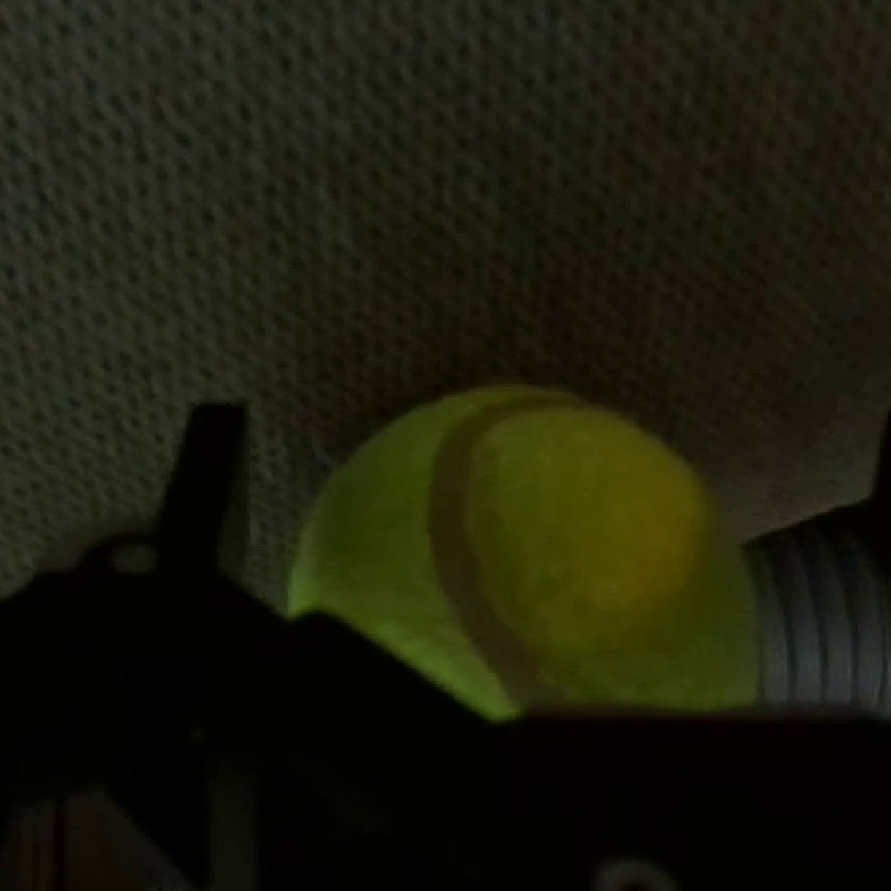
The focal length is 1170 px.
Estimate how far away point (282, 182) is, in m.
0.154
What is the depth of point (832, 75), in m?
0.152
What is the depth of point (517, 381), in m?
0.177
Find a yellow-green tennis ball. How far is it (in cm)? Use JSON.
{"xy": [522, 553], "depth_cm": 14.1}
